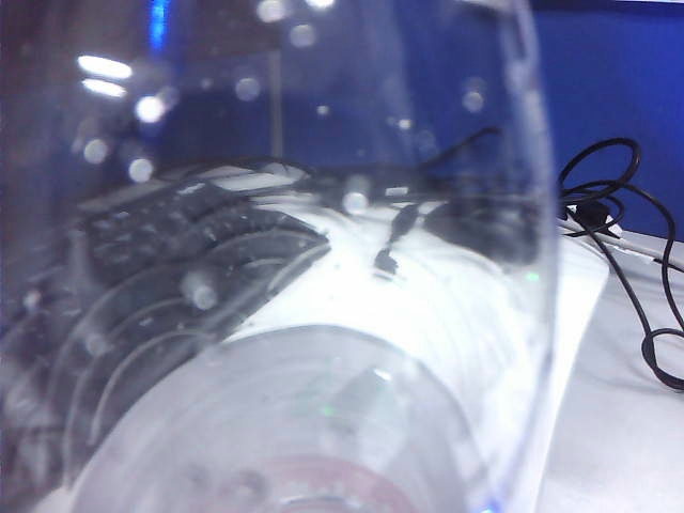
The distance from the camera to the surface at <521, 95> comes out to 54 cm.
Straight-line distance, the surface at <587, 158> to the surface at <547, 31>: 14 cm.
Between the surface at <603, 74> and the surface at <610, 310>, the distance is 24 cm.
